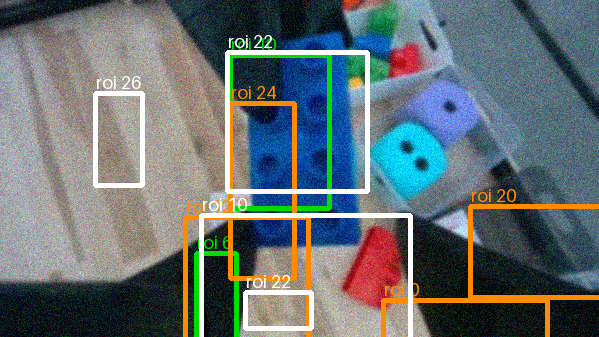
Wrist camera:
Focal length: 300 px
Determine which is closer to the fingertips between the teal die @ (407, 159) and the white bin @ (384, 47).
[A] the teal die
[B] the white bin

[A] the teal die

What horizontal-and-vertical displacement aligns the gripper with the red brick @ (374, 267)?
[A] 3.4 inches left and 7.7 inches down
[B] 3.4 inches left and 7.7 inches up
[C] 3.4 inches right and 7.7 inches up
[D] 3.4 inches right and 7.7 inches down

[D] 3.4 inches right and 7.7 inches down

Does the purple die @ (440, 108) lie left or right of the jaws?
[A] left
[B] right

[B] right

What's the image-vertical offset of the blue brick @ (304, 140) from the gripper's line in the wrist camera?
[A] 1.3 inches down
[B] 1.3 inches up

[B] 1.3 inches up

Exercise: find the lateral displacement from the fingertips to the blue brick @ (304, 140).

0.4 inches left

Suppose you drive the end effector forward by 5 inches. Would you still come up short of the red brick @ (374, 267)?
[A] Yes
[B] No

[A] Yes

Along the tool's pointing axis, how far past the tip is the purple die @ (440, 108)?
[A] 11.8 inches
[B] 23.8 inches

[A] 11.8 inches

